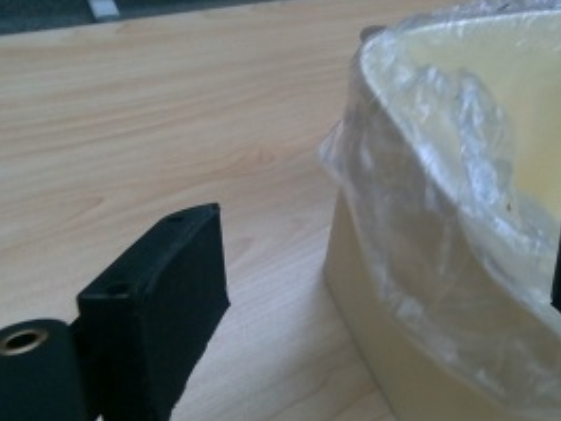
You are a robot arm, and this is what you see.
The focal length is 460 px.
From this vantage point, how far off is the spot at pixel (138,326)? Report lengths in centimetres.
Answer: Estimated at 6.9cm.
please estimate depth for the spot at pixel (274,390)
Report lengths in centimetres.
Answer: The spot at pixel (274,390) sits about 23.3cm away.
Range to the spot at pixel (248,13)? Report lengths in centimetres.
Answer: About 42.5cm.
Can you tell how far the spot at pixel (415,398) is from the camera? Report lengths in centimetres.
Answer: It's about 20.4cm away.
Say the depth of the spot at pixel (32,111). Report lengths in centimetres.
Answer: Roughly 32.9cm.
